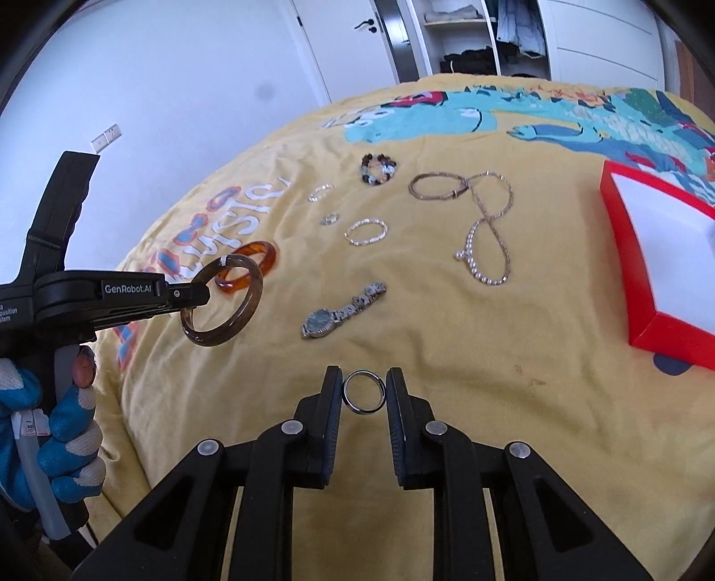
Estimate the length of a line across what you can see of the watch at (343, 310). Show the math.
Physical size: about 6.9 cm
Endpoints: (301, 332), (385, 290)
Size in pixels = sqrt((385 - 301)^2 + (332 - 290)^2) = 94 px
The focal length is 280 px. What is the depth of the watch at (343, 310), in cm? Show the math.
Depth = focal length * physical size / size in pixels = 280 * 6.9 / 94 = 20.6 cm
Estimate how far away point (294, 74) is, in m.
1.612
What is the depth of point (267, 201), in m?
0.370
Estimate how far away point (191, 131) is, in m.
1.130
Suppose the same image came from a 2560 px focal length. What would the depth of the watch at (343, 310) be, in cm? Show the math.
Depth = focal length * physical size / size in pixels = 2560 * 6.9 / 94 = 187.9 cm
